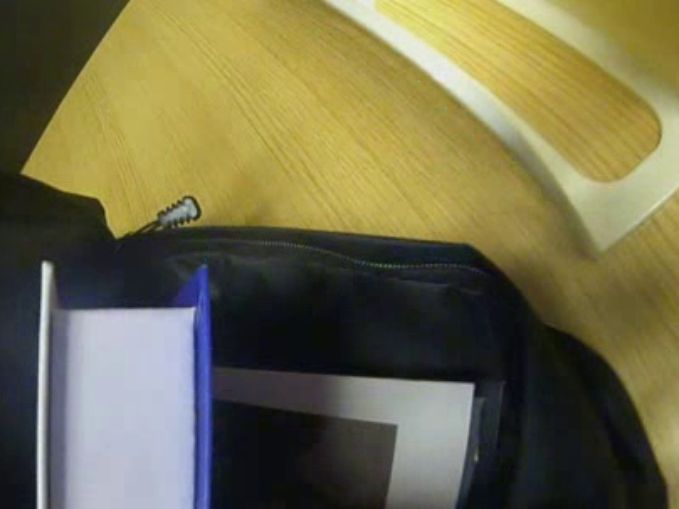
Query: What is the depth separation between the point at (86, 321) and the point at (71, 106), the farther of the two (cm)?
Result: 42.3 centimeters
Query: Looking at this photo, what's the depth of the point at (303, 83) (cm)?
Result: 33.9 centimeters
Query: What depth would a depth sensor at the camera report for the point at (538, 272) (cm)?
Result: 23.1 centimeters
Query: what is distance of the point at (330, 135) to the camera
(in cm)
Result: 31.8 centimeters
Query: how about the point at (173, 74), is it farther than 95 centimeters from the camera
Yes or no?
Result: no
